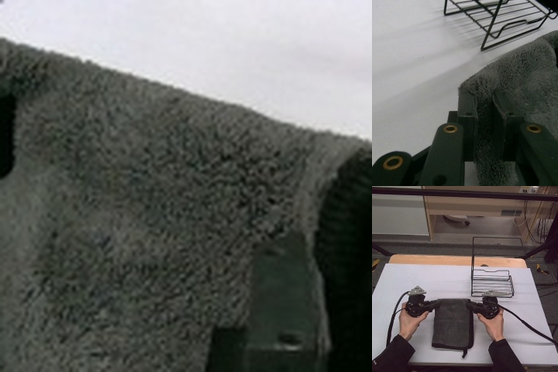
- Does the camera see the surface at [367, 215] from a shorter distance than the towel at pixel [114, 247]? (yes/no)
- yes
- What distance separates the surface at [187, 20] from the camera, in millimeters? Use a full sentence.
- Relative to the camera, the surface at [187, 20] sits at a depth of 377 mm.
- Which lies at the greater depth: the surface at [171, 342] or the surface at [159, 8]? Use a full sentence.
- Of the two, the surface at [171, 342] and the surface at [159, 8], the farther is the surface at [159, 8].
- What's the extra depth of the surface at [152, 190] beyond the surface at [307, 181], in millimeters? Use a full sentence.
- The difference in camera distance, the surface at [152, 190] minus the surface at [307, 181], is 49 mm.
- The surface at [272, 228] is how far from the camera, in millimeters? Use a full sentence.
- Looking through the camera, the surface at [272, 228] is about 117 mm away.
